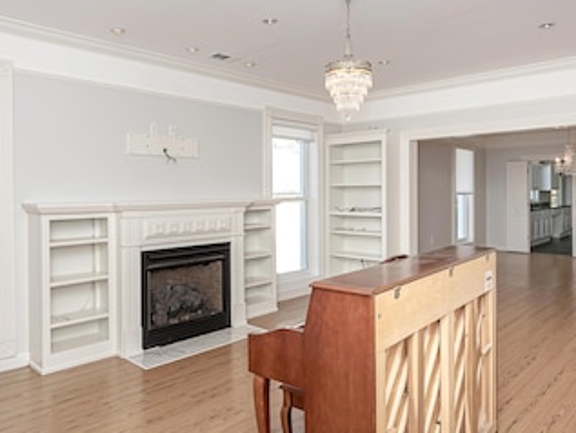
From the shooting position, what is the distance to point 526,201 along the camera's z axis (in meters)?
11.1

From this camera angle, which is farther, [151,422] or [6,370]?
[6,370]

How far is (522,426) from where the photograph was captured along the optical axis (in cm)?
299

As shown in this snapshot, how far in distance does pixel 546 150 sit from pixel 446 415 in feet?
32.1

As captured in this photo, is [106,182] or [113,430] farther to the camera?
[106,182]

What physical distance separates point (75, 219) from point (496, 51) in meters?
4.13

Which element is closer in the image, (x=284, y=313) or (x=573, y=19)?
(x=573, y=19)

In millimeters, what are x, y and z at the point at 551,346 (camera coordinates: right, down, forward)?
(2304, 1147, 4492)

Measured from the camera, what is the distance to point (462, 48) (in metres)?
4.65

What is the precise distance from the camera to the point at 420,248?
8.29 m

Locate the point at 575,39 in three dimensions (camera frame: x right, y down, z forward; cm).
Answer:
(246, -153, 445)

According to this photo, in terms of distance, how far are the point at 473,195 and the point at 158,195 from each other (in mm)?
8095

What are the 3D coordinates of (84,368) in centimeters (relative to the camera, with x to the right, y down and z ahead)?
(-165, 123, 394)

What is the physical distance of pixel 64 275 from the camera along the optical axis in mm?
4190

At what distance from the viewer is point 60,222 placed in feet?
13.8

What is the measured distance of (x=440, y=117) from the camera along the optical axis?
606 centimetres

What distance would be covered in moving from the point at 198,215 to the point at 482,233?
27.7 ft

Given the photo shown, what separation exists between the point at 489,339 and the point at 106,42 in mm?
3725

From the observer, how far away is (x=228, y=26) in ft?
12.9

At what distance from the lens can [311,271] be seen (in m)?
6.81

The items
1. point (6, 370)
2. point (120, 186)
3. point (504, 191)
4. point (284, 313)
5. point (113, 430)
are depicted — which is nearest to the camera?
point (113, 430)

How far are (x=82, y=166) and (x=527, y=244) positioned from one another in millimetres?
9792

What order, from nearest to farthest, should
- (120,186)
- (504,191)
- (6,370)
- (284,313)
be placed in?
(6,370)
(120,186)
(284,313)
(504,191)
